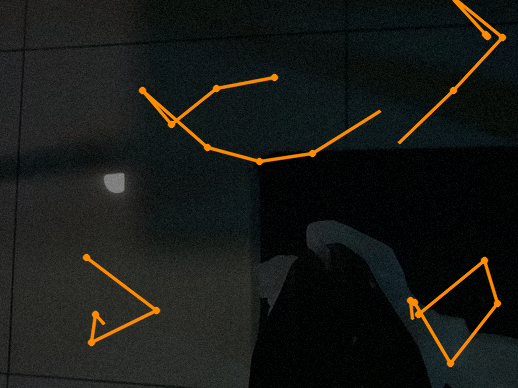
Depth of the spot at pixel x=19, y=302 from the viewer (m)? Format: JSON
{"answer_m": 0.774}
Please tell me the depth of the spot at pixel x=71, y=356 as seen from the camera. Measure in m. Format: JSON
{"answer_m": 0.743}
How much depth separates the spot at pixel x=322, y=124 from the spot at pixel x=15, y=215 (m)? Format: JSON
{"answer_m": 0.115}
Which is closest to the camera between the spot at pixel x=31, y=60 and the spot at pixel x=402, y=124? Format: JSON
{"answer": "spot at pixel x=402, y=124"}
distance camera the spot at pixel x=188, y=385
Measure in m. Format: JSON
{"answer_m": 0.687}
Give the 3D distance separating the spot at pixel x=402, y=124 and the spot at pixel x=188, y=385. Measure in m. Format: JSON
{"answer_m": 0.545}
